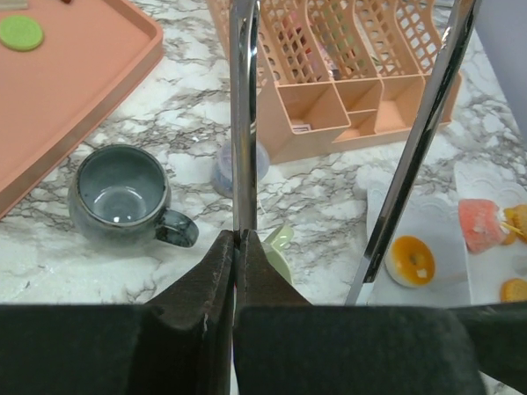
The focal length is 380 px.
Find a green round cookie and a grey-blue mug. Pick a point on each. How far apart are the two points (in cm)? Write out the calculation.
Green round cookie: at (19, 31), depth ≈ 42.2 cm
Grey-blue mug: at (131, 203), depth ≈ 41.4 cm
Difference across the image ≈ 23.2 cm
Depth difference = 42.2 - 41.4 = 0.8 cm
Total distance = √(difference across the image² + depth difference²) = √(23.2² + 0.8²) = 23.2 cm
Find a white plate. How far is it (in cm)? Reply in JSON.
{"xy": [480, 183], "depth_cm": 43.0}
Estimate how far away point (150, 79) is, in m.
0.488
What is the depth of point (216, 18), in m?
0.550
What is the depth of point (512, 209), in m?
0.422
